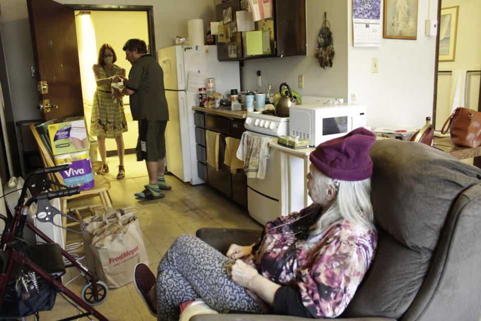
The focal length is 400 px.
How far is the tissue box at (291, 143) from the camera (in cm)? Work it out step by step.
Endpoints: (277, 141), (309, 144)
True span ≈ 20.5 cm
Apparent span = √((309 − 277)² + (144 − 141)²) = 32 px
Depth = focal length × true span ÷ apparent span = 400 × 20.5 ÷ 32 = 256.2 cm
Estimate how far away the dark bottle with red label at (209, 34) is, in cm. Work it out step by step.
Endpoints: (210, 22), (210, 45)
True span ≈ 25.4 cm
Apparent span = 45 − 22 = 23 px
Depth = focal length × true span ÷ apparent span = 400 × 25.4 ÷ 23 = 441.7 cm
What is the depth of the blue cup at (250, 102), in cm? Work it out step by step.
Endpoints: (249, 92), (249, 111)
True span ≈ 16.6 cm
Apparent span = 111 − 92 = 19 px
Depth = focal length × true span ÷ apparent span = 400 × 16.6 ÷ 19 = 349.5 cm
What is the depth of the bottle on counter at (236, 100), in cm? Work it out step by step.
Endpoints: (236, 89), (236, 111)
True span ≈ 21.2 cm
Apparent span = 111 − 89 = 22 px
Depth = focal length × true span ÷ apparent span = 400 × 21.2 ÷ 22 = 385.5 cm
